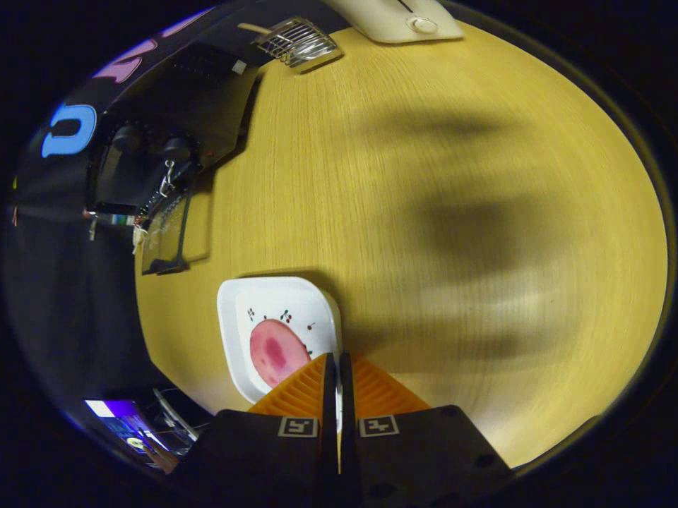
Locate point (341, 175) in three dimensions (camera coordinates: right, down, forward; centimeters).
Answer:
(0.2, -6.8, 16.6)

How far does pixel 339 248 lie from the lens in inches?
6.52

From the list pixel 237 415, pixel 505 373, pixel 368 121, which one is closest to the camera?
pixel 237 415

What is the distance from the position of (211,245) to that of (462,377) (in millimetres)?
304

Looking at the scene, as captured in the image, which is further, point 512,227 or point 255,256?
point 255,256

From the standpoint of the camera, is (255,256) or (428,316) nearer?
(428,316)

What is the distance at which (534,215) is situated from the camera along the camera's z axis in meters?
0.10

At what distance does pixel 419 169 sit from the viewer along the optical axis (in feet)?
0.44

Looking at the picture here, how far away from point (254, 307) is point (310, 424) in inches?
6.33

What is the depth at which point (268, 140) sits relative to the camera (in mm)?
214

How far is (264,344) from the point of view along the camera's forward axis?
0.621 feet

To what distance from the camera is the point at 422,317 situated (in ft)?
0.44

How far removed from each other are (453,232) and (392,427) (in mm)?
119

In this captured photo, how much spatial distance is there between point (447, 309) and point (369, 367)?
6.1cm

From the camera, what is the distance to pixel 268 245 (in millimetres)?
205

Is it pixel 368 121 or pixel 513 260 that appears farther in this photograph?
pixel 368 121

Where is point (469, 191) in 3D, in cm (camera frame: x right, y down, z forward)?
(7.8, -4.4, 11.9)

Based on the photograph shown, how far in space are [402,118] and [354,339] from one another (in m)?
0.19

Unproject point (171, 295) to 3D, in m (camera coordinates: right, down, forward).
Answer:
(-0.317, 0.085, 0.349)

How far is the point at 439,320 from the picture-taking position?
0.13 metres

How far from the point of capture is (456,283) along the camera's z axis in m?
0.12

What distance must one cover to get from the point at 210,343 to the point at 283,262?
0.687 ft

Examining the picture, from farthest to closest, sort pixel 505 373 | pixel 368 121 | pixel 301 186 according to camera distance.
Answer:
1. pixel 301 186
2. pixel 368 121
3. pixel 505 373
